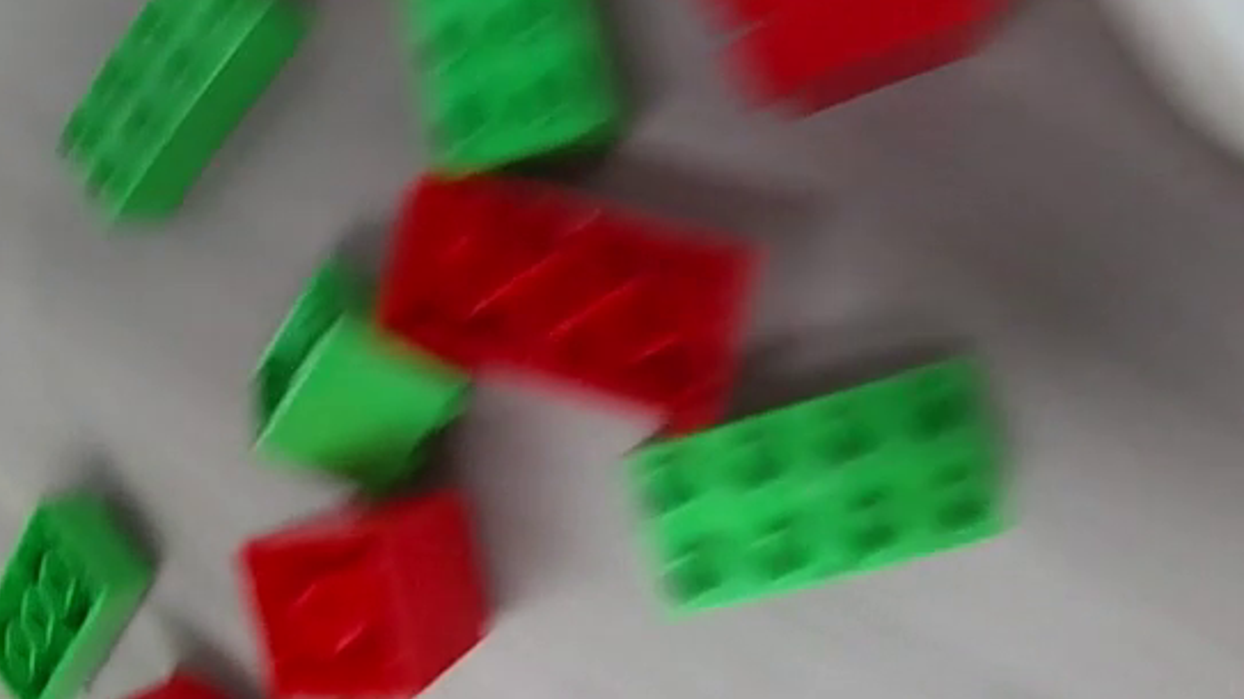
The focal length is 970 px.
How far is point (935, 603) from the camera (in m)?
0.175
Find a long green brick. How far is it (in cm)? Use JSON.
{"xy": [819, 480], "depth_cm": 15.9}
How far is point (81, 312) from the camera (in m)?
0.226
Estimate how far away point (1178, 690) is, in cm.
16.2
